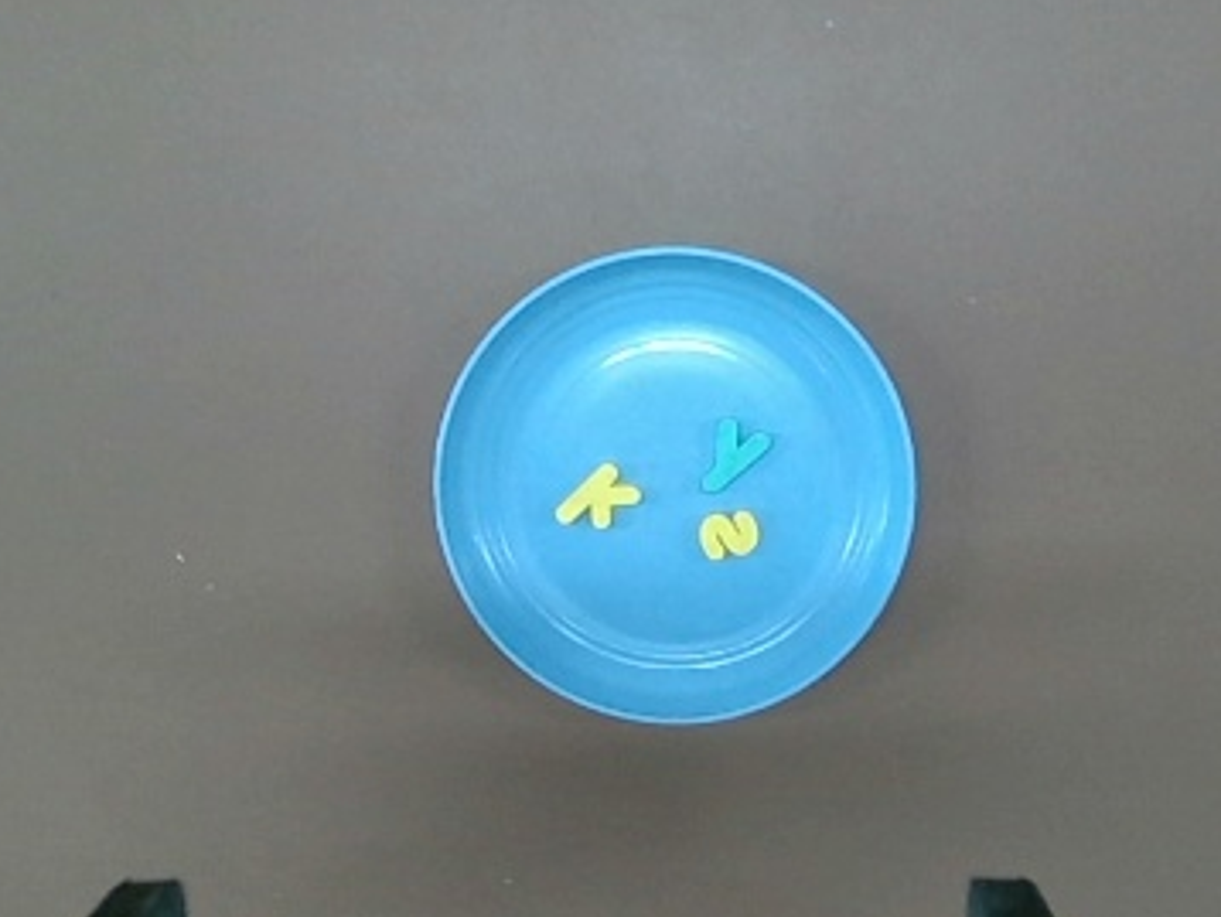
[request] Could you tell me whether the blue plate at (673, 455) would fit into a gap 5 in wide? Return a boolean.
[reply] false
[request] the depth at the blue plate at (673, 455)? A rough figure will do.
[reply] The blue plate at (673, 455) sits about 56 cm away.
